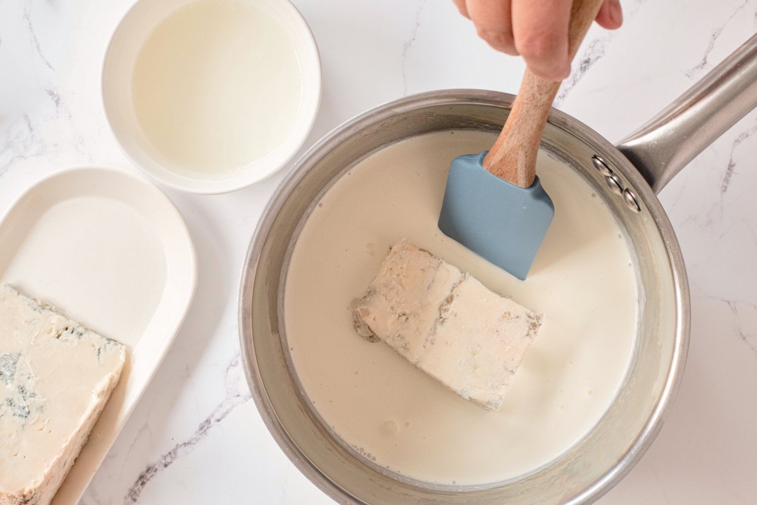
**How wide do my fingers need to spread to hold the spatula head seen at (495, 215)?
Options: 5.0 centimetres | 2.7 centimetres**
5.0 centimetres

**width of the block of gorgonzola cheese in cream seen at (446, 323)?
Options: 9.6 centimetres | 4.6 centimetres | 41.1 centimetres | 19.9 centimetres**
4.6 centimetres

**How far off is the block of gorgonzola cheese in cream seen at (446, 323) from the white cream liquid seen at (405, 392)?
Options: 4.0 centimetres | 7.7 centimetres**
4.0 centimetres

